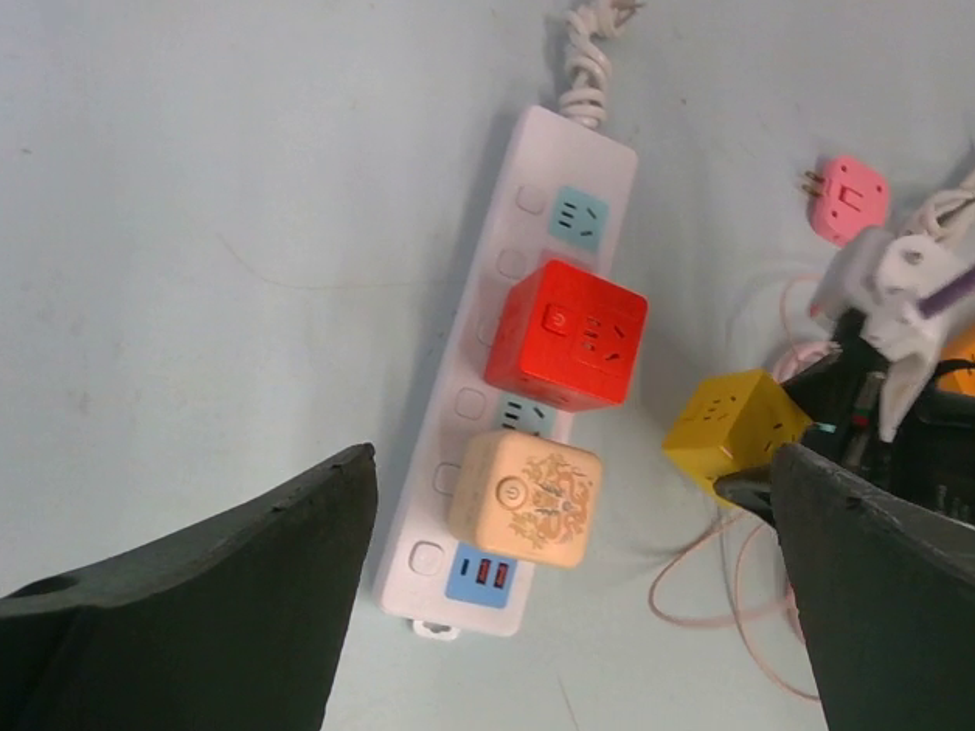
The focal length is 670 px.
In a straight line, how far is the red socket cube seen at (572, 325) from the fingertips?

It's 180 millimeters.

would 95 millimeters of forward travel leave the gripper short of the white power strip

Nope

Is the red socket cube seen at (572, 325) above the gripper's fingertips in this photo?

Yep.

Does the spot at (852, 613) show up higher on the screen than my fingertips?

Nope.

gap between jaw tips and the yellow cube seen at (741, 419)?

232 millimeters away.

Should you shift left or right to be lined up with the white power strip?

Left for the white power strip.

